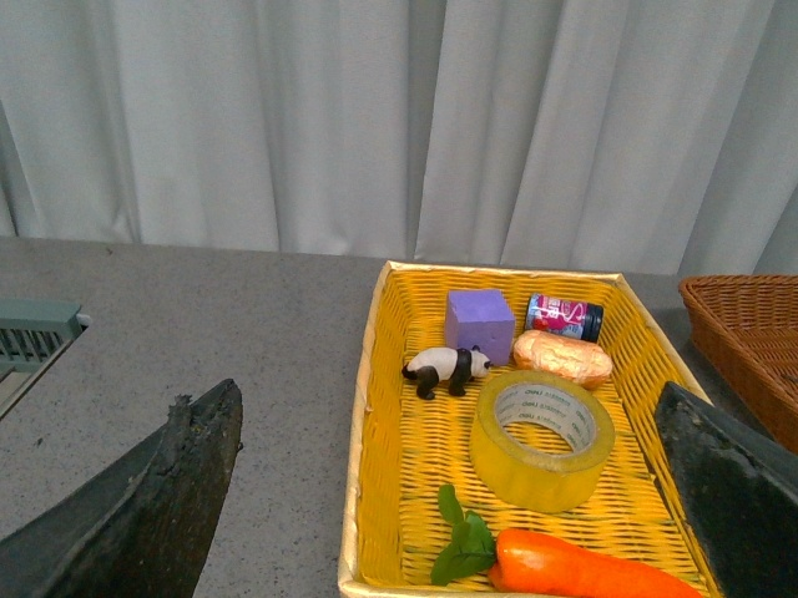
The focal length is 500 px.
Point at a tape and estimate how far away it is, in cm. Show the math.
Location: (536, 469)
Edge pixels: (472, 425), (607, 459)
Apparent size = sqrt((607 - 472)^2 + (459 - 425)^2) = 139 px
Physical size: about 10.4 cm
Distance from the camera = focal length * physical size / apparent size = 500 * 10.4 / 139 = 37.4 cm
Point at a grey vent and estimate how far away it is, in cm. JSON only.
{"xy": [31, 338], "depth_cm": 57.9}
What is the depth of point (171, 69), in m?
0.598
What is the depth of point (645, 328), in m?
0.508
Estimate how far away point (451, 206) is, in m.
0.674
